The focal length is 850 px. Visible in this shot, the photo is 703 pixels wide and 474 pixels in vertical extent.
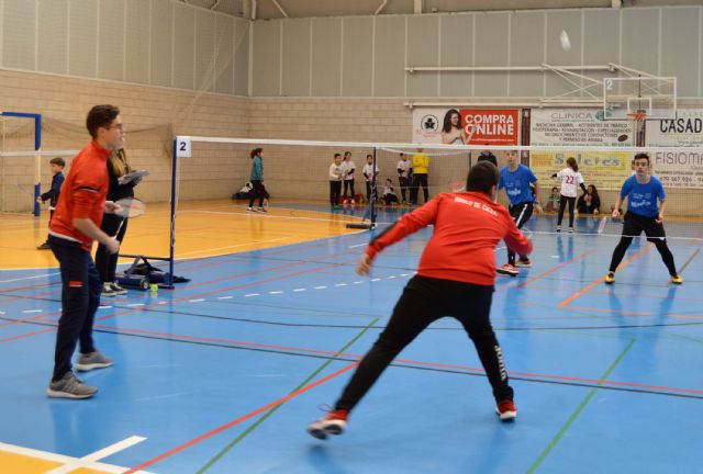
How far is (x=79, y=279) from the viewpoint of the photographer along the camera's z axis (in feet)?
22.1

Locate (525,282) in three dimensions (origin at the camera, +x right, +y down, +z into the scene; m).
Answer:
(2.80, 0.73, 13.68)

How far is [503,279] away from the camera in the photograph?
14.1 metres

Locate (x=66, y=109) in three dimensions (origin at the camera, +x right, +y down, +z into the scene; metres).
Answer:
(-9.00, -4.04, 26.89)

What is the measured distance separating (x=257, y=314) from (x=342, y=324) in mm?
1164

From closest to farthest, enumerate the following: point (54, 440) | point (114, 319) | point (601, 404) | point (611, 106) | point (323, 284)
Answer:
point (54, 440) < point (601, 404) < point (114, 319) < point (323, 284) < point (611, 106)

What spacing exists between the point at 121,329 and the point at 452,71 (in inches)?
982

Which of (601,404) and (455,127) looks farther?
(455,127)

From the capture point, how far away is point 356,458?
218 inches

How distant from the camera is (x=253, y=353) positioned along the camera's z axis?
8.31m

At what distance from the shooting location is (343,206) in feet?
103

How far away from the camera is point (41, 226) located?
2131 cm

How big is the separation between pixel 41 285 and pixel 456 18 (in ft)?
77.3

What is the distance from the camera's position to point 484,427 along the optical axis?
6.15 meters

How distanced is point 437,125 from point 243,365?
25884 millimetres

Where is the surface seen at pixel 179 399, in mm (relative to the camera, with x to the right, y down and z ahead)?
(-1355, 1286, 6715)

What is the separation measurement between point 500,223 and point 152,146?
25.9 m

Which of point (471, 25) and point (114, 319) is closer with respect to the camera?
point (114, 319)

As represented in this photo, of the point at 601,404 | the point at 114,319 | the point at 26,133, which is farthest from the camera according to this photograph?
the point at 26,133

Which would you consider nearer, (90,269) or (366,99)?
(90,269)

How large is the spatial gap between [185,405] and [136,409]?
364mm

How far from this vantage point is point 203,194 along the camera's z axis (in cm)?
3303

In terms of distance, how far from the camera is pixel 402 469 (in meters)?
5.34
